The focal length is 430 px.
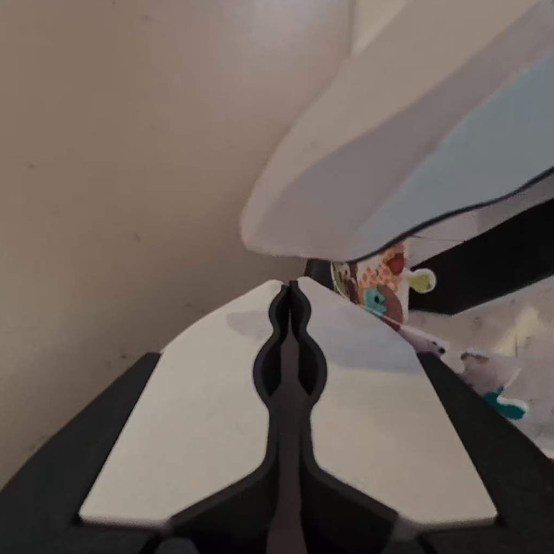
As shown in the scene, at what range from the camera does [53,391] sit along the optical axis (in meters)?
0.12

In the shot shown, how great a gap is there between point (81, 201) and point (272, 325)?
0.09 metres

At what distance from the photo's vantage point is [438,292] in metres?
0.10

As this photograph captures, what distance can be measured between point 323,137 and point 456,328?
133 mm

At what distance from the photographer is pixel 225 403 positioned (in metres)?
0.08

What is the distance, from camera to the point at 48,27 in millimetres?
167

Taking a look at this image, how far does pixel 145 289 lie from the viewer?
0.480ft

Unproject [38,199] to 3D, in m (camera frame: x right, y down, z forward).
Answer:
(-0.074, -0.023, 0.142)

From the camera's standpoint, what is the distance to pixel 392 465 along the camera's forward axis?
67 millimetres

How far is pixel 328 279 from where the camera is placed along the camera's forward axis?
170 millimetres

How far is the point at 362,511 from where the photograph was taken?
0.202 feet

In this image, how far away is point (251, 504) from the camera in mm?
67

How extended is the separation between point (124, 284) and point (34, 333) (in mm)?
30

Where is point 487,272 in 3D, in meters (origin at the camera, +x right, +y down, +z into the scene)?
(0.049, 0.000, 0.098)

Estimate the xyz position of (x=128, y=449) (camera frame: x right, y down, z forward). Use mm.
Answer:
(-25, 30, 72)
